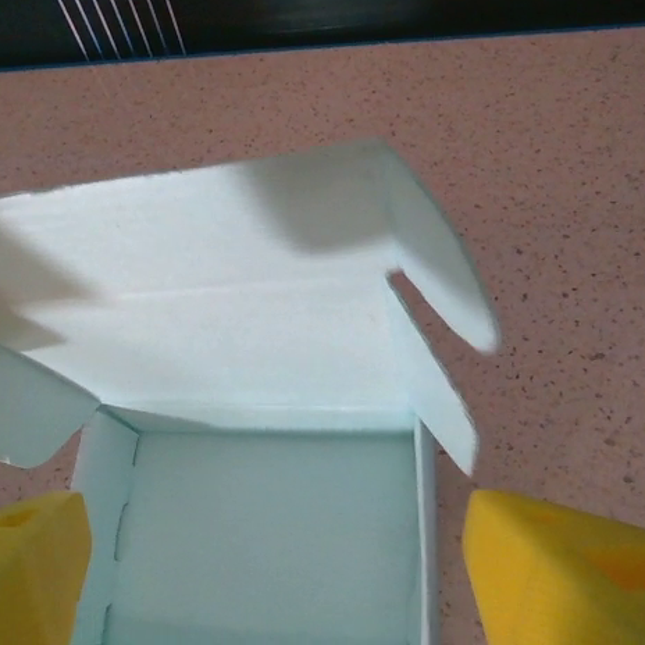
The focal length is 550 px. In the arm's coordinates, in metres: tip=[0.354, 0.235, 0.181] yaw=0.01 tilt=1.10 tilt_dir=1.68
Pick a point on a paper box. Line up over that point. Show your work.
Paper box: pixel (207, 319)
Spot straight below the gripper: (355, 631)
Gap right in the image ≈ -0.025 m
Gap up in the image ≈ 0.067 m
Image right, in the arm's axes = (cos(yaw), sin(yaw)) = (cos(0.01), sin(0.01)) = (1.000, 0.010)
Image up, in the arm's axes = (-sin(yaw), cos(yaw)) = (-0.010, 1.000)
Move = gap right * image right + gap up * image up = -0.025 * (1.000, 0.010) + 0.067 * (-0.010, 1.000) = (-0.026, 0.067) m
Target = tip + move = (0.354, 0.235) + (-0.026, 0.067) = (0.328, 0.302) m
Length of the move = sqrt((-0.026)^2 + 0.067^2) = 0.072 m
Lined up already (within 0.02 m)? 0.072 >= 0.02, so no
